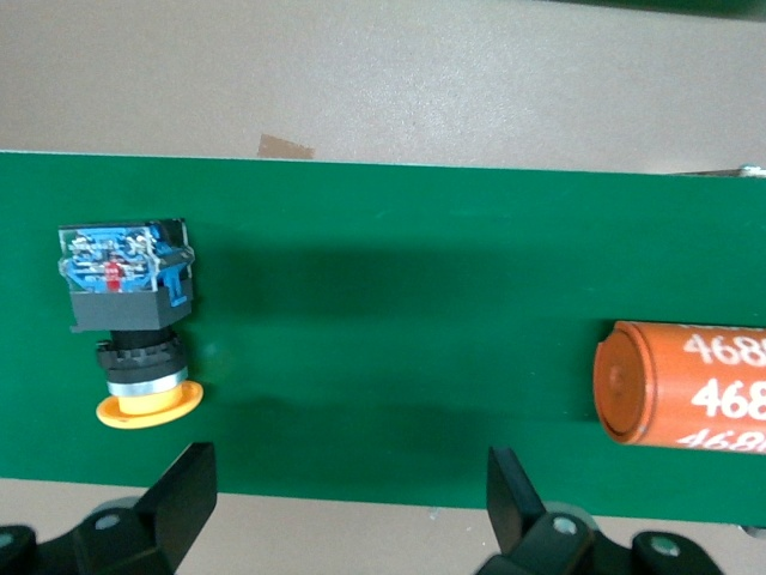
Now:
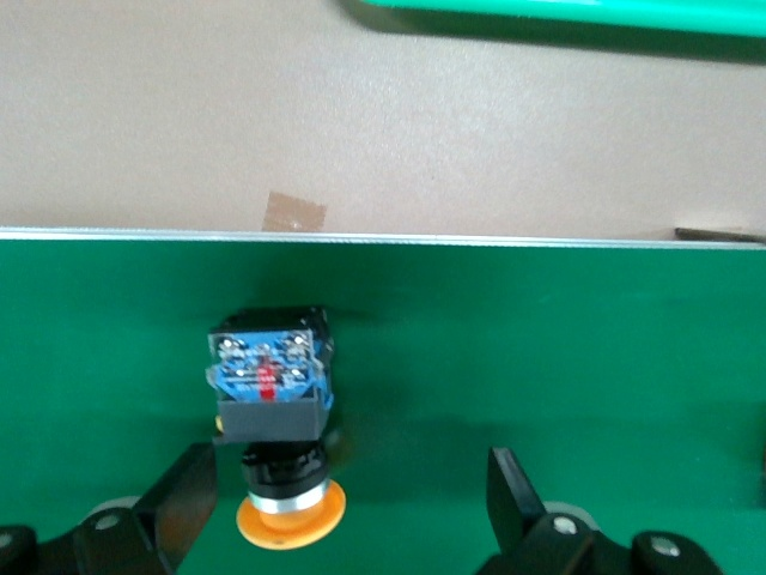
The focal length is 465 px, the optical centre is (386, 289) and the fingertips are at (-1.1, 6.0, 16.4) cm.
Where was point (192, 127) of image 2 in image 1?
[189, 71]
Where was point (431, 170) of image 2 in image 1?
[412, 116]
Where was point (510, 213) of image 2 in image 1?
[486, 158]
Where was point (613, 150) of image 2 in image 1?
[584, 99]
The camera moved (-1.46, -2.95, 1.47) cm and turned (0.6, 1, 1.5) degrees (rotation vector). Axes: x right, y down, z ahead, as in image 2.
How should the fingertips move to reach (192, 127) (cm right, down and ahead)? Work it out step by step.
Match in image 1: (189, 71)
Lens distortion: small
Corrected for the turn = (189, 71) rotated by (-0.6, -1, -1.5) degrees = (175, 81)
Shift in y = 81 - 127 = -46 px
Pixels from centre = 81 - 289 = -208 px
Depth = (focal length · move down - pixels from centre · move ahead) / shift = (465 · (-2.95) - (-208) · 1.47) / (-46) = (-1371.75 - (-305.76)) / (-46) = -1065.99 / (-46) = 23.2 cm
Right of the camera = (x - centre x) · depth / focal length = (192 - 386) · 23.2 / 465 = -9.7 cm
Down from the camera = (y - centre y) · depth / focal length = (127 - 289) · 23.2 / 465 = -8.1 cm
Offset = (right, down, depth) - fingertips = (-9.7, -8.1, 23.2) - (-1.1, 6.0, 16.4) = (-8.6, -14.1, 6.8) cm
Between the fingers? no
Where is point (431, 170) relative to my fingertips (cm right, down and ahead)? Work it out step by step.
Match in image 1: (412, 116)
Lens distortion: small
Corrected for the turn = (412, 116) rotated by (-0.6, -1, -1.5) degrees = (399, 121)
Shift in y = 121 - 170 = -49 px
Pixels from centre = 121 - 289 = -168 px
Depth = (focal length · move down - pixels from centre · move ahead) / shift = (465 · (-2.95) - (-168) · 1.47) / (-49) = (-1371.75 - (-246.96)) / (-49) = -1124.79 / (-49) = 23.0 cm
Right of the camera = (x - centre x) · depth / focal length = (431 - 386) · 23.0 / 465 = 2.2 cm
Down from the camera = (y - centre y) · depth / focal length = (170 - 289) · 23.0 / 465 = -5.9 cm
Offset = (right, down, depth) - fingertips = (2.2, -5.9, 23.0) - (-1.1, 6.0, 16.4) = (3.3, -11.9, 6.6) cm
Between the fingers? no
